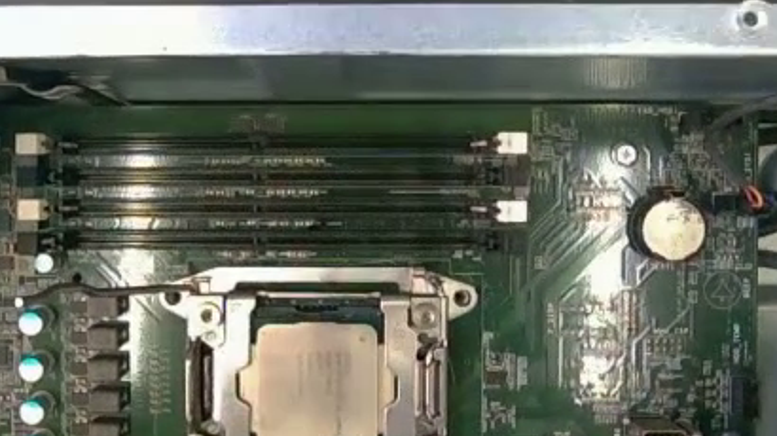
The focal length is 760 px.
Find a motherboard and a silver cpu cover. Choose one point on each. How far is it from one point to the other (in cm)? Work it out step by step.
Motherboard: pixel (105, 323), depth ≈ 24.5 cm
Silver cpu cover: pixel (307, 357), depth ≈ 23.8 cm
Offset across the image ≈ 6.7 cm
Depth offset = 24.5 - 23.8 = 0.7 cm
Total distance = √(offset across the image² + depth offset²) = √(6.7² + 0.7²) = 6.7 cm
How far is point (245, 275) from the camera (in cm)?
24.4
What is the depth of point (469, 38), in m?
0.095
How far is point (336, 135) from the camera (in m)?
0.243
